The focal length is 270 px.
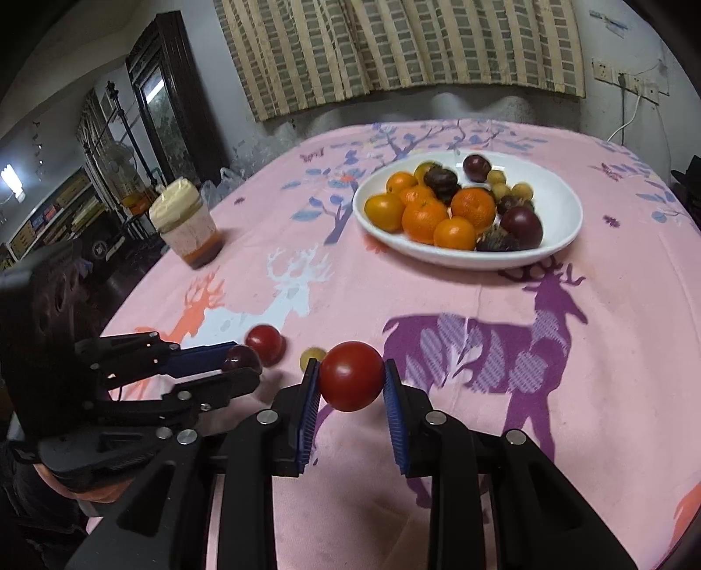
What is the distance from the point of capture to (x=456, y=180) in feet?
0.82

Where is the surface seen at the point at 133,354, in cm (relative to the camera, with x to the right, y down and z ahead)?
(-14.1, 3.6, 12.9)

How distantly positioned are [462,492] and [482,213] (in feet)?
0.73

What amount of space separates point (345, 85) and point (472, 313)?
0.93 metres

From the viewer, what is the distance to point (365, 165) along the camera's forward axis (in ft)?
1.40

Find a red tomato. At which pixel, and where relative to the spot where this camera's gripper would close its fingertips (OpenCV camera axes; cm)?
(352, 375), offset (-0.1, -0.6, -2.5)

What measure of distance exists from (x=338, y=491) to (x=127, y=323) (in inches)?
15.36

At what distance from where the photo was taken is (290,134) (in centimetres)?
115.5

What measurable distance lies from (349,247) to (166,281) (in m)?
0.30

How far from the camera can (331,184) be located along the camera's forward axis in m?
0.41

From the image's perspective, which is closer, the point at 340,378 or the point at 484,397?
the point at 340,378

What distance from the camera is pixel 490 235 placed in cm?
18.4

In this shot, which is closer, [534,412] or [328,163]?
[534,412]

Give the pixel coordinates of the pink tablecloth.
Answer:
(613, 350)

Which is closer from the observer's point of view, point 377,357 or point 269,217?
point 377,357

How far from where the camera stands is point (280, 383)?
7.46 inches

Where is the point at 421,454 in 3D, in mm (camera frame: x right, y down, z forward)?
(20, 45, 67)

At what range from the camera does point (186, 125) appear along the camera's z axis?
1.04 meters

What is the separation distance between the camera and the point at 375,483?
126 mm
